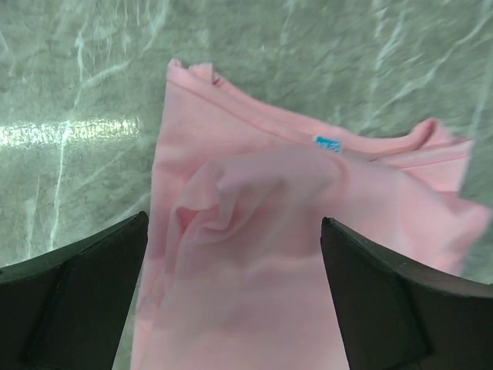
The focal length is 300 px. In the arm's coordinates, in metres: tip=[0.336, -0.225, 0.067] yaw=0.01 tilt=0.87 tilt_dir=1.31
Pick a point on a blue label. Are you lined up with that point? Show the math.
Blue label: pixel (322, 140)
Where the gripper would land if it went straight down: (222, 215)
Gap right in the image ≈ 0.076 m
Gap up in the image ≈ 0.047 m
Image right, in the arm's axes = (cos(yaw), sin(yaw)) = (cos(0.01), sin(0.01)) = (1.000, 0.010)
Image up, in the arm's axes = (-sin(yaw), cos(yaw)) = (-0.010, 1.000)
Move = gap right × image right + gap up × image up = 0.076 × (1.000, 0.010) + 0.047 × (-0.010, 1.000) = (0.076, 0.048) m
Goal = tip + move = (0.336, -0.225) + (0.076, 0.048) = (0.412, -0.177) m
Distance to move = √(0.076² + 0.048²) = 0.090 m
Lined up (within 0.02 m)? 0.090 ≥ 0.02, so no
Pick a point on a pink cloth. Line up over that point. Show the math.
Pink cloth: pixel (235, 296)
Where the gripper would land if it went straight down: (222, 215)
Gap right in the image ≈ 0.010 m
Gap up in the image ≈ -0.052 m
Image right, in the arm's axes = (cos(yaw), sin(yaw)) = (cos(0.01), sin(0.01)) = (1.000, 0.010)
Image up, in the arm's axes = (-sin(yaw), cos(yaw)) = (-0.010, 1.000)
Move = gap right × image right + gap up × image up = 0.010 × (1.000, 0.010) + (-0.052) × (-0.010, 1.000) = (0.011, -0.052) m
Goal = tip + move = (0.336, -0.225) + (0.011, -0.052) = (0.347, -0.277) m
Distance to move = √(0.011² + (-0.052)²) = 0.053 m
Already lined up (within 0.02 m)? 0.053 ≥ 0.02, so no
